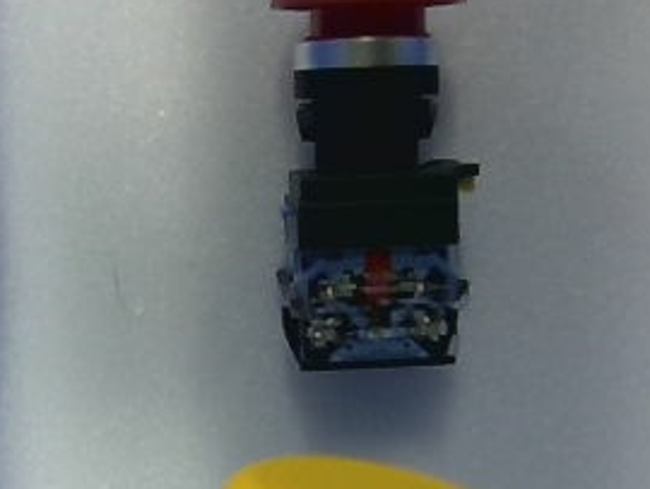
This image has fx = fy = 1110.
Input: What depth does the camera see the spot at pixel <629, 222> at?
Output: It's roughly 257 millimetres from the lens.
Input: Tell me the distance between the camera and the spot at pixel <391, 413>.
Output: 255 millimetres.
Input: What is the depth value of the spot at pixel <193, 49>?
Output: The spot at pixel <193, 49> sits about 243 millimetres away.
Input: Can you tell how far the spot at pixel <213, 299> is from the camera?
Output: Approximately 249 millimetres.
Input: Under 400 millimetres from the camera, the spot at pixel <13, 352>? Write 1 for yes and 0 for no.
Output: 1
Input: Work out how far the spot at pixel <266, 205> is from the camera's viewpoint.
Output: 247 millimetres or so.
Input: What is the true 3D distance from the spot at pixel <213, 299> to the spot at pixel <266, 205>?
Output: About 24 millimetres apart.
